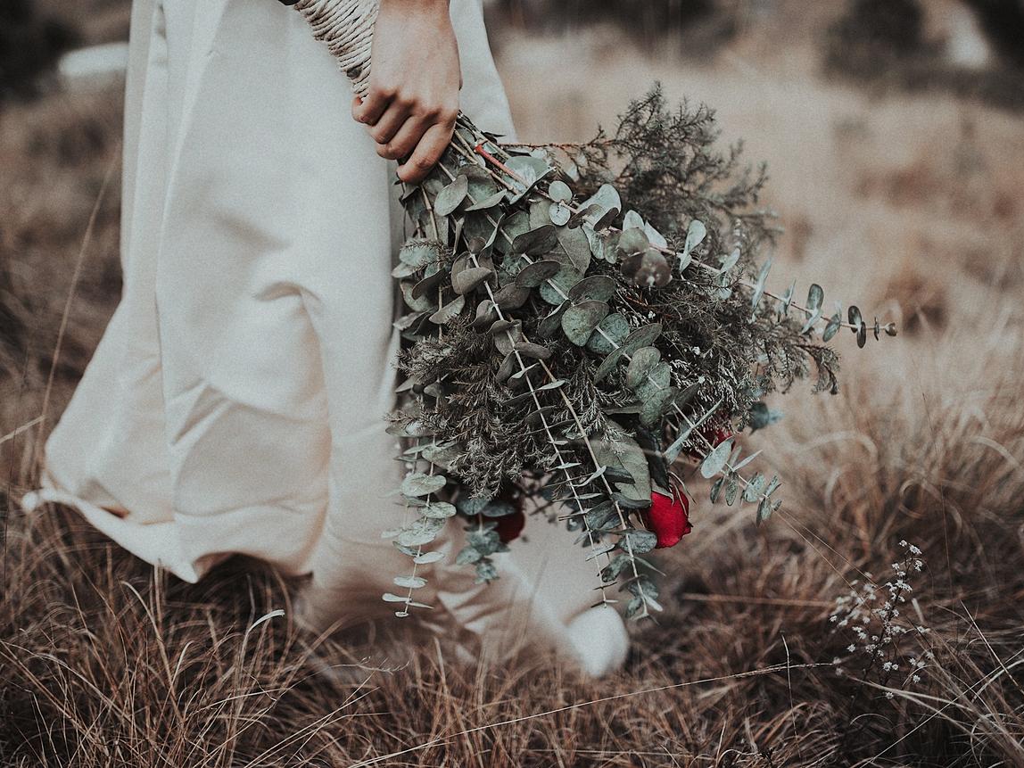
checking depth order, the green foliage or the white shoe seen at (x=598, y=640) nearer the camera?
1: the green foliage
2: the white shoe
1
